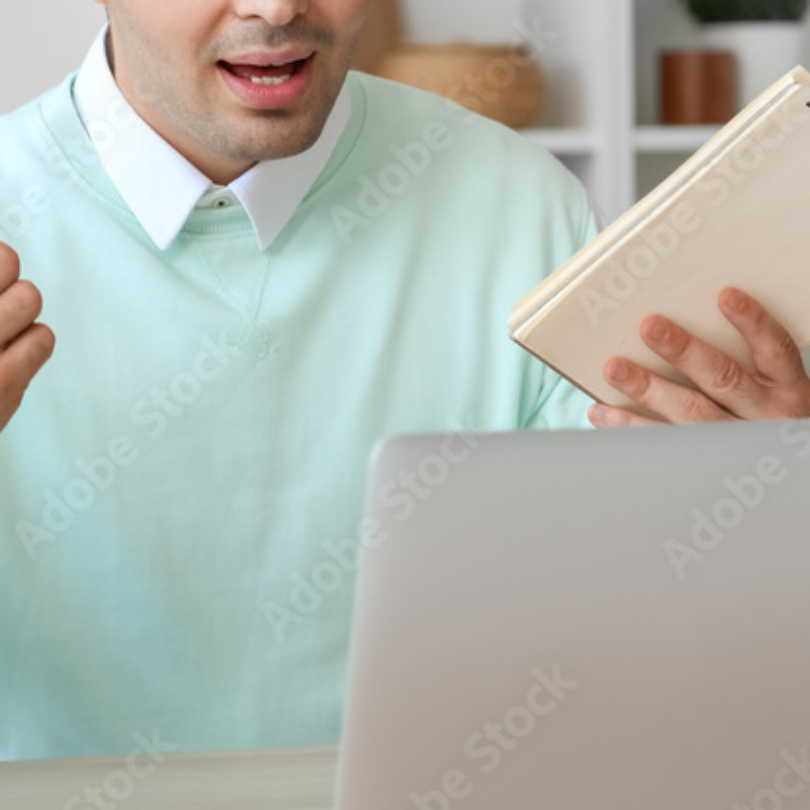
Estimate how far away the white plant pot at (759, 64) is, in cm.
291.8
